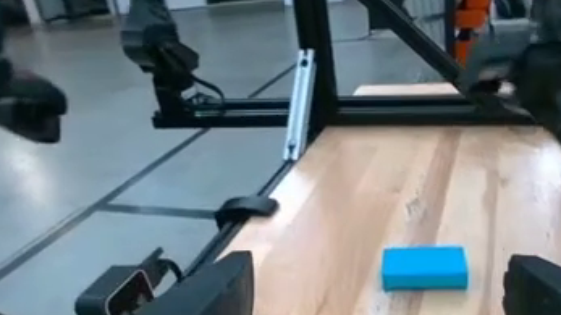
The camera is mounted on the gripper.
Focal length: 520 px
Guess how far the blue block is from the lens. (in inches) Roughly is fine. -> 15
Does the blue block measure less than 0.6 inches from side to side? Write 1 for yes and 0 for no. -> 0
